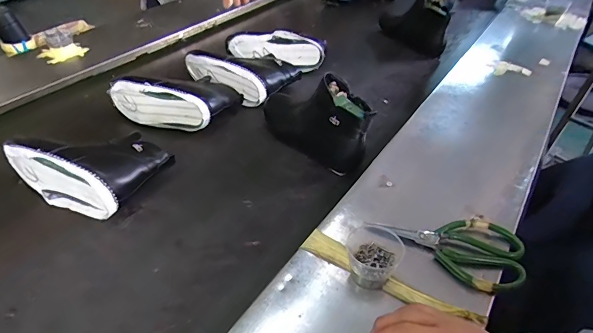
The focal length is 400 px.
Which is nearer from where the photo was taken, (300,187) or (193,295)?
(193,295)

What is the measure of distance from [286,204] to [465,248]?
0.845 ft

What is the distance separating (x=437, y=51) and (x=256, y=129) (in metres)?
0.559

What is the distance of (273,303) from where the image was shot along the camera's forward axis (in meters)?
0.448

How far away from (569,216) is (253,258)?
61.4cm

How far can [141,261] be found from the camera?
0.531 metres

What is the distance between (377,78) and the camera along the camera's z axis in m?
0.931

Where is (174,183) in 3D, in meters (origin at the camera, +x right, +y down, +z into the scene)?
(-0.198, 0.027, 0.644)

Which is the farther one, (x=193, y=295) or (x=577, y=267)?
(x=577, y=267)

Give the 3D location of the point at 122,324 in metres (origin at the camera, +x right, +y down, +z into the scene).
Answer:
(-0.202, 0.184, 0.464)

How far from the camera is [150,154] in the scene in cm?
62.8

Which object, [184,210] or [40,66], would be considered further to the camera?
[40,66]

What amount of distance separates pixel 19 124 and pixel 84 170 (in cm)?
31.6

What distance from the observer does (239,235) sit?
0.587 metres

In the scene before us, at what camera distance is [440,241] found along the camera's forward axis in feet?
1.645

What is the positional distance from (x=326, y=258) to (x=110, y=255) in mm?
292

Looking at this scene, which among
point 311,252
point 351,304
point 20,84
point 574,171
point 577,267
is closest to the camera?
point 351,304

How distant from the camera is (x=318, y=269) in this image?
0.479m

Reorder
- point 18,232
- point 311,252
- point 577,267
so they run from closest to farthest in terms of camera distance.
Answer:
point 311,252 < point 18,232 < point 577,267

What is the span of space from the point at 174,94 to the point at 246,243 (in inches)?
13.20

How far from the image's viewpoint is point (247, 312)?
1.451 feet

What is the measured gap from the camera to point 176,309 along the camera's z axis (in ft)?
1.559

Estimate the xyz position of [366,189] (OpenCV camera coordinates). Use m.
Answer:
(0.103, 0.034, 0.584)
